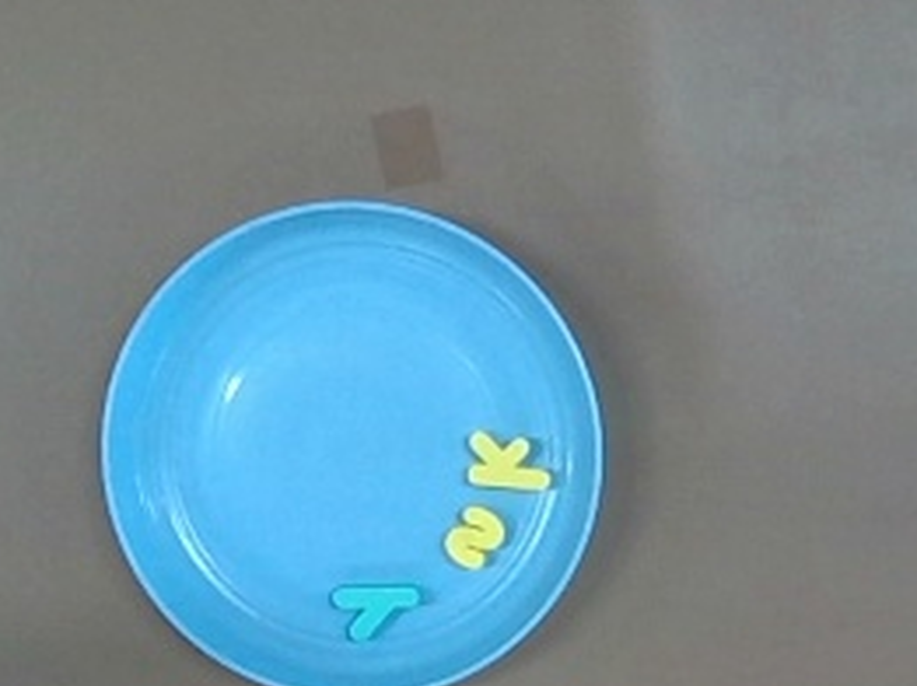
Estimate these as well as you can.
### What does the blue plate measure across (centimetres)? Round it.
Around 20 centimetres.

